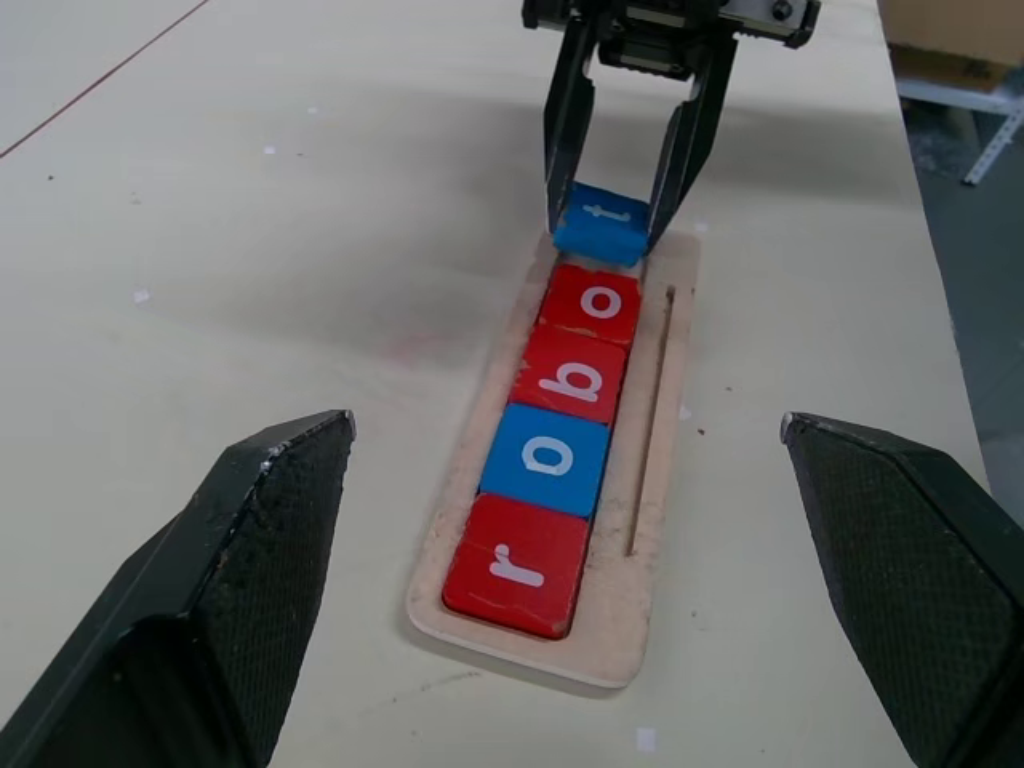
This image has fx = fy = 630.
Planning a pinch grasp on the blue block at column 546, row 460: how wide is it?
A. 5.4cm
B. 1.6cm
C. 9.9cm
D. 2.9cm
D
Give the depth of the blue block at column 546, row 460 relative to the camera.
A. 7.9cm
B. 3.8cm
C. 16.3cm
C
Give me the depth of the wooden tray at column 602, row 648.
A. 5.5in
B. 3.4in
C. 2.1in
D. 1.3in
A
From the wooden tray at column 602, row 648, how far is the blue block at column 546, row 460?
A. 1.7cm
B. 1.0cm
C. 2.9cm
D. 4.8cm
D
